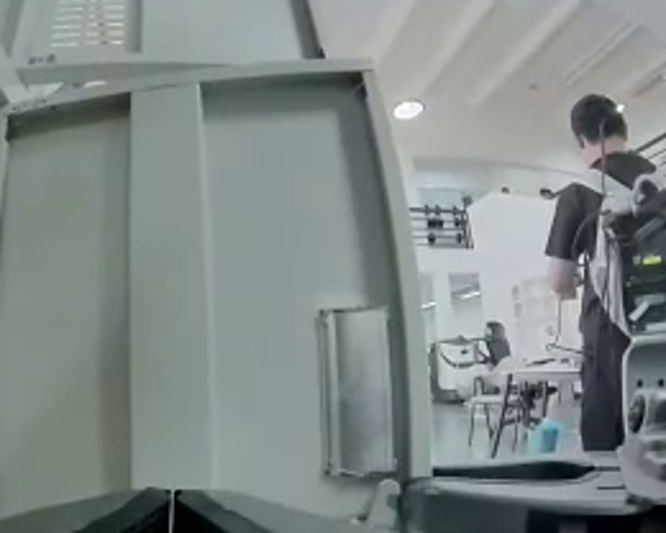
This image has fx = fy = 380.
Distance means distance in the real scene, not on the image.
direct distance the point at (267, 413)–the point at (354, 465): 53 mm.
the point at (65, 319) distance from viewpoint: 179 mm.
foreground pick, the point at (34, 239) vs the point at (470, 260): The point at (34, 239).
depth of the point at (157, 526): 81 mm.
